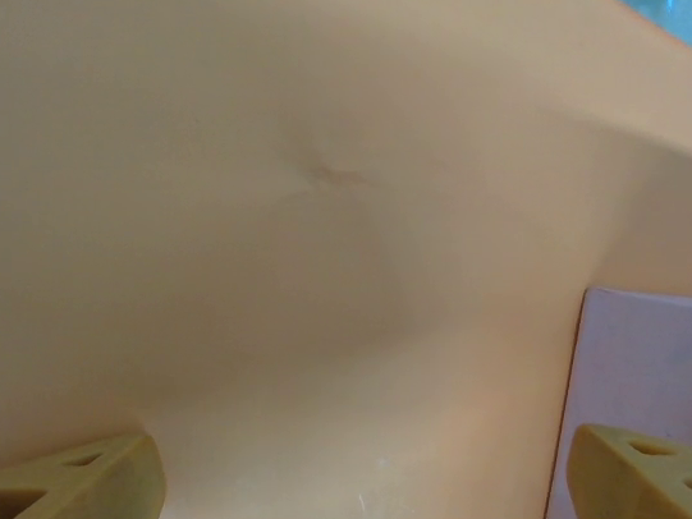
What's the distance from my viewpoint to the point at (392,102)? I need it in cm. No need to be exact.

11

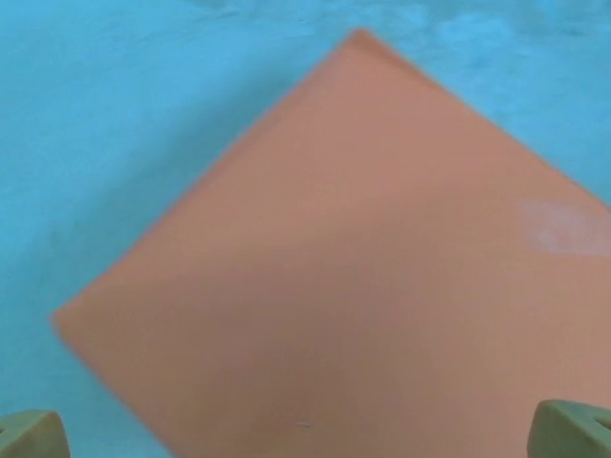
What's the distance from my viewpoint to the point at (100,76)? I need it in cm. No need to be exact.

27

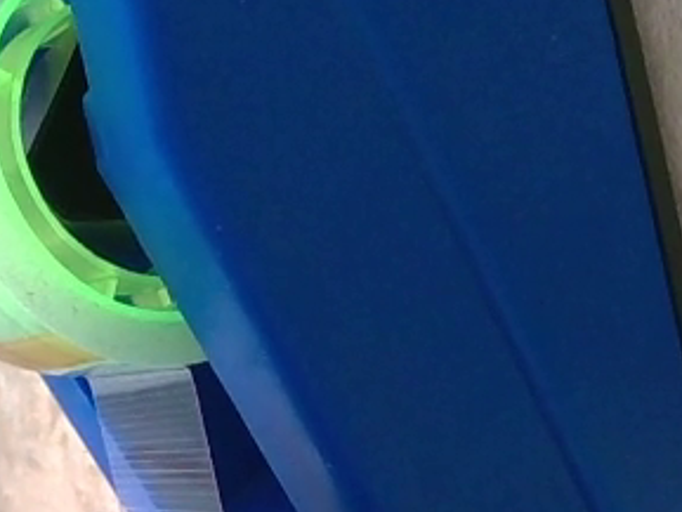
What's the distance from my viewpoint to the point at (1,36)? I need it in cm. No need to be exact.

8

